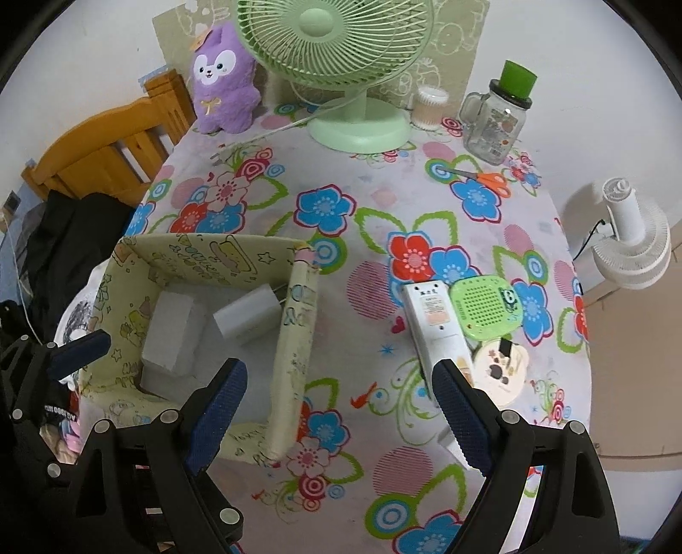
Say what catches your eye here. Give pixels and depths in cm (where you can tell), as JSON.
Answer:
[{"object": "white remote", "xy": [435, 324], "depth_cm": 23.3}, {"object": "yellow patterned fabric box", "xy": [294, 315], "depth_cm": 16.3}, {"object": "green desk fan", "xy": [341, 51]}, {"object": "white charger plug", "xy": [247, 313], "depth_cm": 20.7}, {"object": "white flat block", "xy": [169, 337], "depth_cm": 21.3}, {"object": "white fan", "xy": [631, 239]}]

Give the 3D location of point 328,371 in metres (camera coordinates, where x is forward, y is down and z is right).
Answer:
(0.242, 0.076, -0.010)

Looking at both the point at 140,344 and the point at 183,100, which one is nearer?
the point at 140,344

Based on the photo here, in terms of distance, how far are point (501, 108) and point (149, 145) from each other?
74.8cm

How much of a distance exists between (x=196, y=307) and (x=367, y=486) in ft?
0.785

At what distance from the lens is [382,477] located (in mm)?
202

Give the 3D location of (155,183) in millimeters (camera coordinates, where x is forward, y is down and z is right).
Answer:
(351, -192, -323)

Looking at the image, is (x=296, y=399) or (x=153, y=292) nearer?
(x=296, y=399)

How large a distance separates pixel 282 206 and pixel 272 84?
317 millimetres

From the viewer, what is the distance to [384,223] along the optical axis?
305mm

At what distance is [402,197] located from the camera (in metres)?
0.321

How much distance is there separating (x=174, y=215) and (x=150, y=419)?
0.294m

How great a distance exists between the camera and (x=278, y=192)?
1.062 feet

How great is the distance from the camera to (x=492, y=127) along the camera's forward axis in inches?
11.60

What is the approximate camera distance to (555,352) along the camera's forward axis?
0.783 feet

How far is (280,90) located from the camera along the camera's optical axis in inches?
15.76

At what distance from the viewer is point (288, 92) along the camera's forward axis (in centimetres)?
40.5

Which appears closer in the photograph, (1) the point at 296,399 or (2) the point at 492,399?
(1) the point at 296,399
